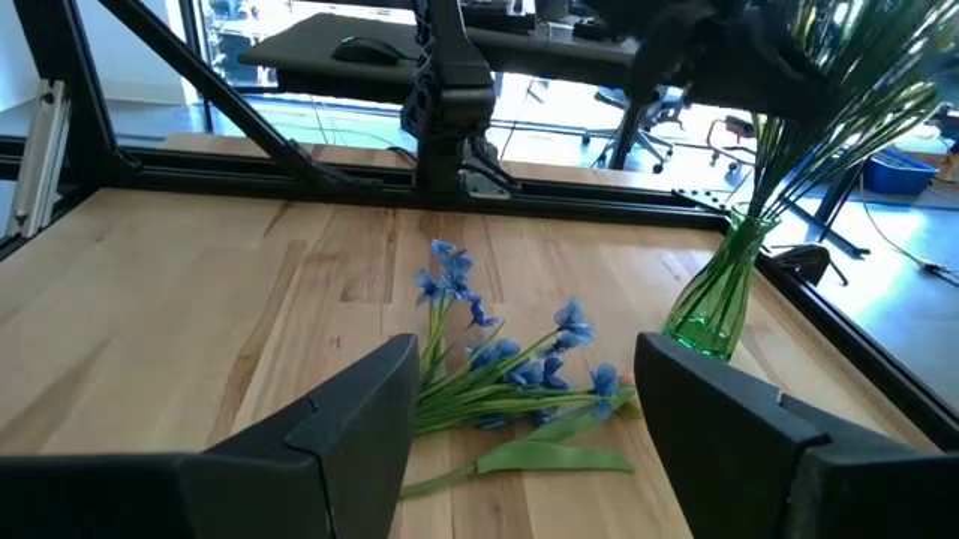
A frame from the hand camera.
**If rows were numbered upward starting from the bottom edge, which of the green vase at pixel column 708, row 315 or the green leaf at pixel column 517, row 455 would be in a higher-numbered row?**
The green vase

**Suppose a tracker confused the two and placed the green vase at pixel column 708, row 315 at the green leaf at pixel column 517, row 455's location. In the image, is its error toward the right or left?**
Left

**Were the wrist camera rolled upside down about its lens axis, would the green vase at pixel column 708, row 315 show up to the right or left of the green leaf at pixel column 517, row 455?**
Left

